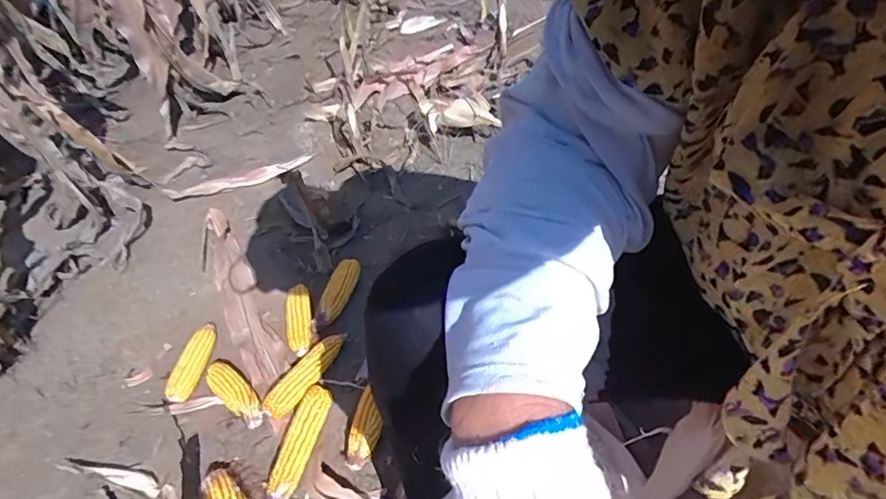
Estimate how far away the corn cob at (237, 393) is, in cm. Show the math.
Endpoints: (210, 364), (262, 422)
True size ≈ 12.8 cm
Size in the image = √((262 − 210)² + (422 − 364)²) = 78 px
Focal length ≈ 510 px
Depth = focal length × true size ÷ size in the image = 510 × 12.8 ÷ 78 = 83.7 cm
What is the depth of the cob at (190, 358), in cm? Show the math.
Endpoints: (211, 323), (171, 402)
True size ≈ 15.5 cm
Size in the image = √((211 − 171)² + (402 − 323)²) = 89 px
Depth = focal length × true size ÷ size in the image = 510 × 15.5 ÷ 89 = 88.8 cm
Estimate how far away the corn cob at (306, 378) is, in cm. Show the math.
Endpoints: (342, 334), (268, 416)
True size ≈ 18.4 cm
Size in the image = √((342 − 268)² + (416 − 334)²) = 110 px
Depth = focal length × true size ÷ size in the image = 510 × 18.4 ÷ 110 = 85.3 cm
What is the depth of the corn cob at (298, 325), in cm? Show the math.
Endpoints: (294, 286), (303, 354)
True size ≈ 12.8 cm
Size in the image = √((303 − 294)² + (354 − 286)²) = 69 px
Depth = focal length × true size ÷ size in the image = 510 × 12.8 ÷ 69 = 94.6 cm
